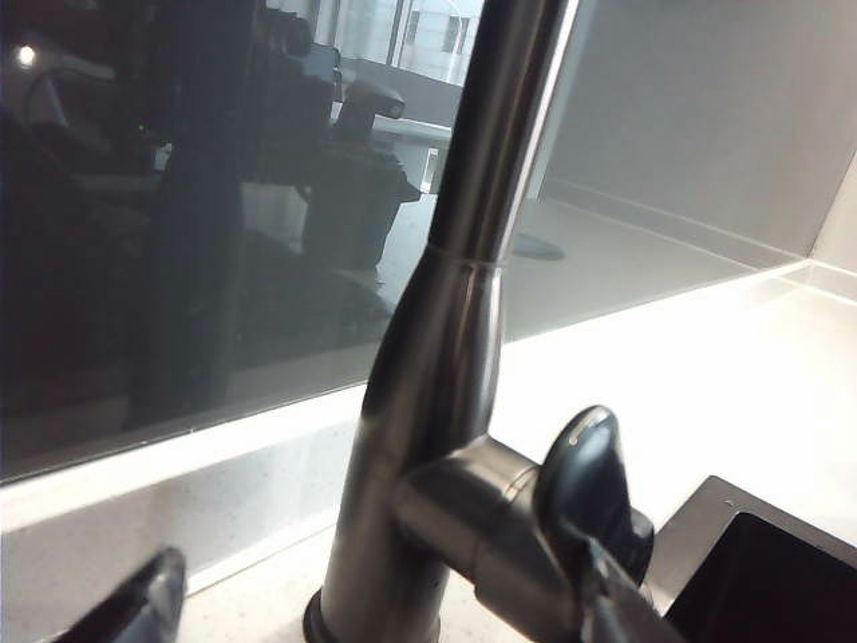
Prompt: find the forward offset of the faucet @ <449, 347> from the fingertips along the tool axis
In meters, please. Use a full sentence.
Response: For the fingertips to be even with the faucet @ <449, 347>, the arm must advance 0.081 meters.

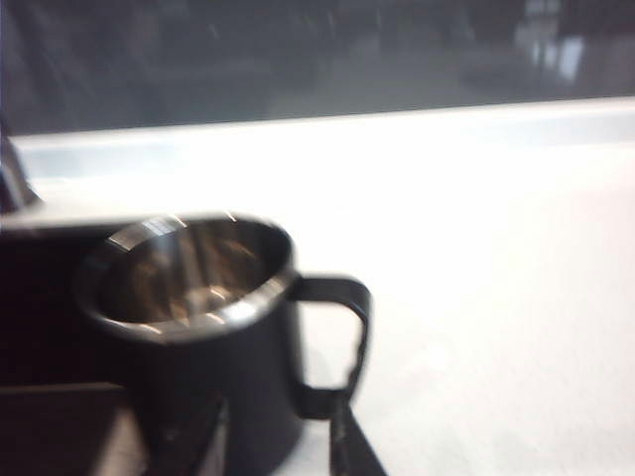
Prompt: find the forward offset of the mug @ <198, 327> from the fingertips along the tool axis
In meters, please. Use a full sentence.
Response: For the fingertips to be even with the mug @ <198, 327>, the arm must advance 0.055 meters.

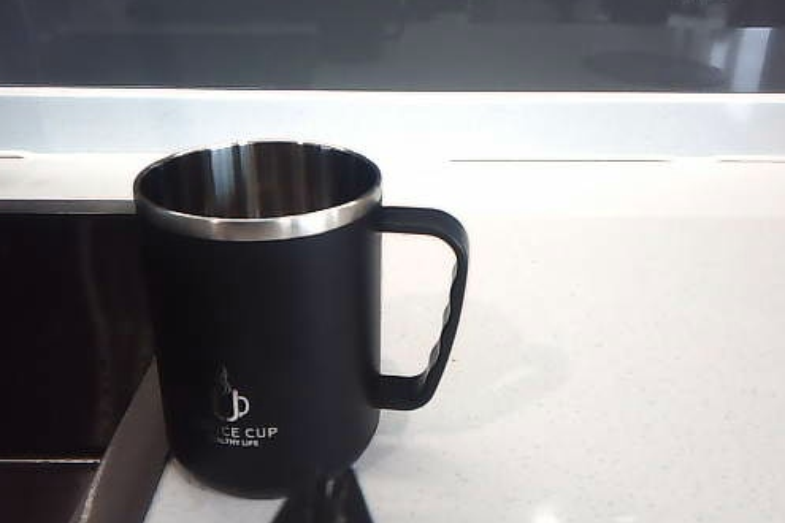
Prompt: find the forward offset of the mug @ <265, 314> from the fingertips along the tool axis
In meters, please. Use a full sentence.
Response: For the fingertips to be even with the mug @ <265, 314>, the arm must advance 0.112 meters.

